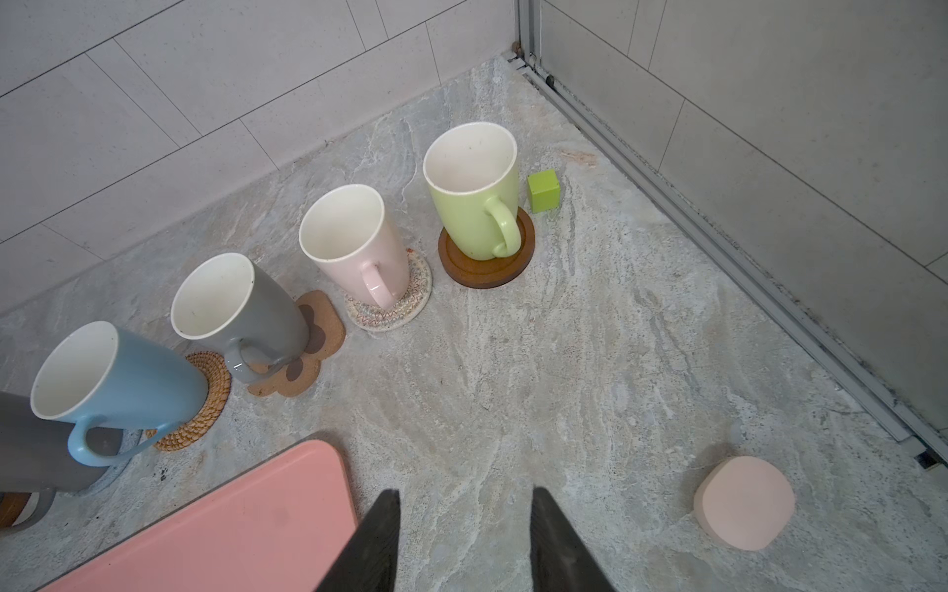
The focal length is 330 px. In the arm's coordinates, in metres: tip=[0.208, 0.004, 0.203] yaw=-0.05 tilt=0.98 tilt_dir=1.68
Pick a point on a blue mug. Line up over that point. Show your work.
Blue mug: pixel (110, 381)
Where the gripper would land: (518, 507)
Error right in the picture ≈ -0.325 m
Error up in the picture ≈ 0.083 m
Picture right, in the arm's axes = (cos(yaw), sin(yaw)) = (cos(-0.05), sin(-0.05)) = (0.999, -0.050)
Picture up, in the arm's axes = (-sin(yaw), cos(yaw)) = (0.050, 0.999)
Move = error right × picture right + error up × picture up = -0.325 × (0.999, -0.050) + 0.083 × (0.050, 0.999) = (-0.321, 0.099) m
New position = tip + move = (0.208, 0.004) + (-0.321, 0.099) = (-0.113, 0.103) m
Distance to move = √((-0.321)² + 0.099²) = 0.336 m
Lined up before the move (within 0.02 m)? 0.336 ≥ 0.02, so no
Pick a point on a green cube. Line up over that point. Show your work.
Green cube: pixel (544, 186)
Where the gripper would land: (518, 507)
Error right in the picture ≈ 0.052 m
Error up in the picture ≈ 0.286 m
Picture right, in the arm's axes = (cos(yaw), sin(yaw)) = (cos(-0.05), sin(-0.05)) = (0.999, -0.050)
Picture up, in the arm's axes = (-sin(yaw), cos(yaw)) = (0.050, 0.999)
Move = error right × picture right + error up × picture up = 0.052 × (0.999, -0.050) + 0.286 × (0.050, 0.999) = (0.066, 0.283) m
New position = tip + move = (0.208, 0.004) + (0.066, 0.283) = (0.274, 0.287) m
Distance to move = √(0.066² + 0.283²) = 0.291 m
Lined up before the move (within 0.02 m)? 0.291 ≥ 0.02, so no
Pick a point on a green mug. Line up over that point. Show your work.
Green mug: pixel (472, 175)
Where the gripper would land: (518, 507)
Error right in the picture ≈ -0.020 m
Error up in the picture ≈ 0.271 m
Picture right, in the arm's axes = (cos(yaw), sin(yaw)) = (cos(-0.05), sin(-0.05)) = (0.999, -0.050)
Picture up, in the arm's axes = (-sin(yaw), cos(yaw)) = (0.050, 0.999)
Move = error right × picture right + error up × picture up = -0.020 × (0.999, -0.050) + 0.271 × (0.050, 0.999) = (-0.006, 0.272) m
New position = tip + move = (0.208, 0.004) + (-0.006, 0.272) = (0.202, 0.276) m
Distance to move = √((-0.006)² + 0.272²) = 0.272 m
Lined up before the move (within 0.02 m)? 0.272 ≥ 0.02, so no
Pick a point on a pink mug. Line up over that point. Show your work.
Pink mug: pixel (337, 218)
Where the gripper would land: (518, 507)
Error right in the picture ≈ -0.150 m
Error up in the picture ≈ 0.227 m
Picture right, in the arm's axes = (cos(yaw), sin(yaw)) = (cos(-0.05), sin(-0.05)) = (0.999, -0.050)
Picture up, in the arm's axes = (-sin(yaw), cos(yaw)) = (0.050, 0.999)
Move = error right × picture right + error up × picture up = -0.150 × (0.999, -0.050) + 0.227 × (0.050, 0.999) = (-0.138, 0.234) m
New position = tip + move = (0.208, 0.004) + (-0.138, 0.234) = (0.070, 0.238) m
Distance to move = √((-0.138)² + 0.234²) = 0.272 m
Lined up before the move (within 0.02 m)? 0.272 ≥ 0.02, so no
